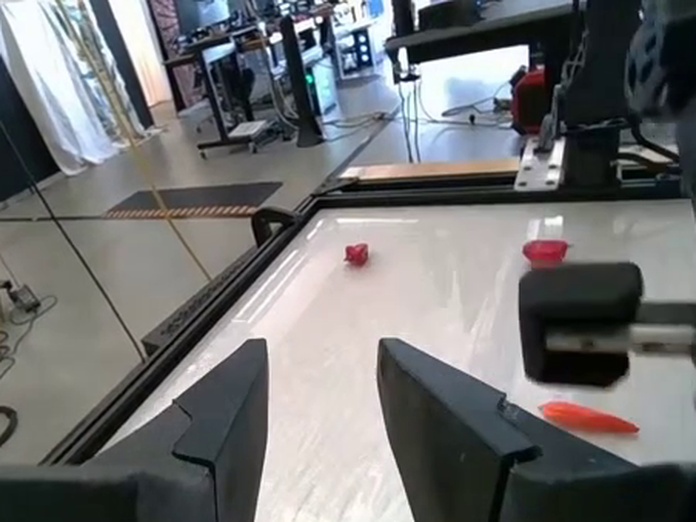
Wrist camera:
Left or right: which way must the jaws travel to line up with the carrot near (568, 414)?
right

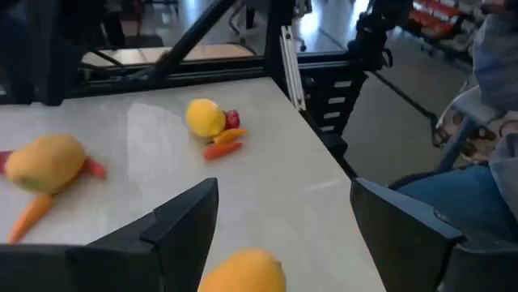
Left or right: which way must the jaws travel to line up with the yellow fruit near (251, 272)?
left

